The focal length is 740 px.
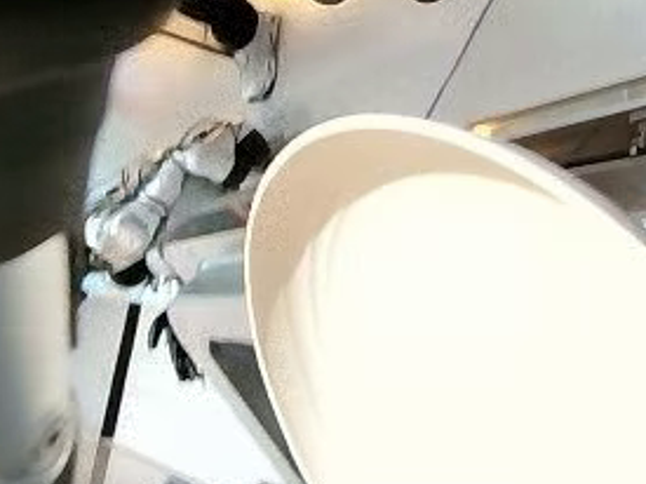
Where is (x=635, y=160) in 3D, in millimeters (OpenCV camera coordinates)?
(94, -25, 223)

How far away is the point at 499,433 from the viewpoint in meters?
0.258

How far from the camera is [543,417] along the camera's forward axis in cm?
24.3

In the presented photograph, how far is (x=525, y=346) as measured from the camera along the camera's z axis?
0.237 m

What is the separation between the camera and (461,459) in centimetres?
27.2

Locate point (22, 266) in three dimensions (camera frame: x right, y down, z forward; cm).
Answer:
(-3.1, 0.2, 7.8)

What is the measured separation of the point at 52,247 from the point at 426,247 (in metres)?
0.175

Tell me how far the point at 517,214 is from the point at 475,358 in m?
0.057

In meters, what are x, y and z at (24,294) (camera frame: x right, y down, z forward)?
(-0.032, 0.006, 0.081)

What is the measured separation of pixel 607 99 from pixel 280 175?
0.107m

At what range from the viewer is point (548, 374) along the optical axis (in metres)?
0.235

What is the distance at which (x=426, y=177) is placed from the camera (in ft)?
0.752

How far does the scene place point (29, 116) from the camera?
6.8 centimetres

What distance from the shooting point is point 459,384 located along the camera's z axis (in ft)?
0.854

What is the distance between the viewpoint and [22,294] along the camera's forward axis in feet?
0.264
